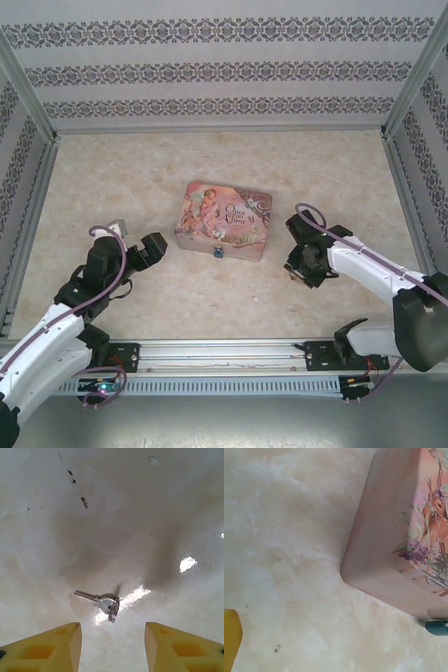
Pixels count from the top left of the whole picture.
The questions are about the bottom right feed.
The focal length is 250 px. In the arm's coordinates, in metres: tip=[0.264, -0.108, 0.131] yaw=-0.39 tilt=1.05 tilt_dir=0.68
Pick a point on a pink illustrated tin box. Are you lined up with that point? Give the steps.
Pink illustrated tin box: at (446, 523)
Where the gripper would land if it went straight down: (258, 632)
Gap right in the picture ≈ 0.111 m
Gap up in the picture ≈ 0.086 m
Picture right, in the arm's axes = (cos(yaw), sin(yaw)) = (cos(-0.39), sin(-0.39)) = (0.925, -0.380)
Picture up, in the arm's axes = (-sin(yaw), cos(yaw)) = (0.380, 0.925)
Move = gap right × picture right + gap up × picture up = 0.111 × (0.925, -0.380) + 0.086 × (0.380, 0.925) = (0.135, 0.037) m
Goal = tip + move = (0.264, -0.108) + (0.135, 0.037) = (0.399, -0.071) m
Length of the move = √(0.135² + 0.037²) = 0.140 m
Lined up (within 0.02 m)? 0.140 ≥ 0.02, so no
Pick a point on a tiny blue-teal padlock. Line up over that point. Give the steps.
Tiny blue-teal padlock: at (443, 627)
Where the gripper would land if it went straight down: (258, 632)
Gap right in the picture ≈ 0.166 m
Gap up in the picture ≈ 0.008 m
Picture right, in the arm's axes = (cos(yaw), sin(yaw)) = (cos(-0.39), sin(-0.39)) = (0.925, -0.380)
Picture up, in the arm's axes = (-sin(yaw), cos(yaw)) = (0.380, 0.925)
Move = gap right × picture right + gap up × picture up = 0.166 × (0.925, -0.380) + 0.008 × (0.380, 0.925) = (0.157, -0.056) m
Goal = tip + move = (0.264, -0.108) + (0.157, -0.056) = (0.421, -0.164) m
Length of the move = √(0.157² + (-0.056)²) = 0.167 m
Lined up before moving (within 0.02 m)? 0.167 ≥ 0.02, so no
